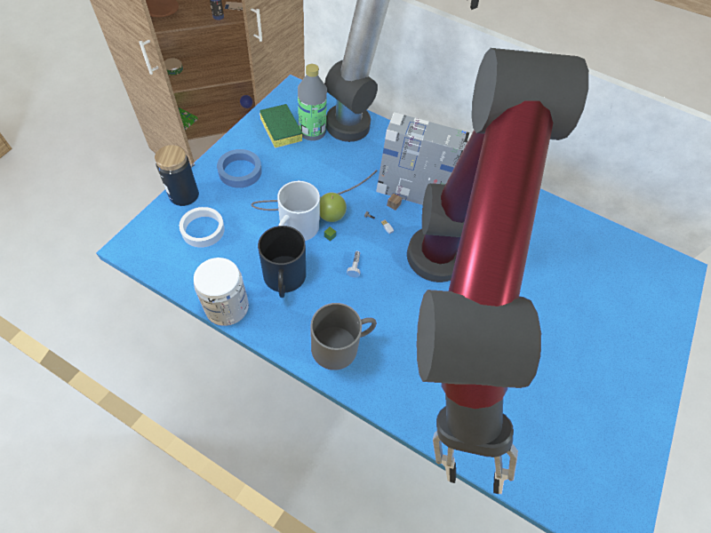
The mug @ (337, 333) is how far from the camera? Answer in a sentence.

The camera is 94.3 cm from the mug @ (337, 333).

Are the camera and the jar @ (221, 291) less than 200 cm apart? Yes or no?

Yes

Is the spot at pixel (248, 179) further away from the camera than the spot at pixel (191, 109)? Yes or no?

No

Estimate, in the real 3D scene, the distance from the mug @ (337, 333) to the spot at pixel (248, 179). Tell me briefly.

Best guess: 43.1 cm.

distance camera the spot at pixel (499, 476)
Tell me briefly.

63.2 cm, roughly.

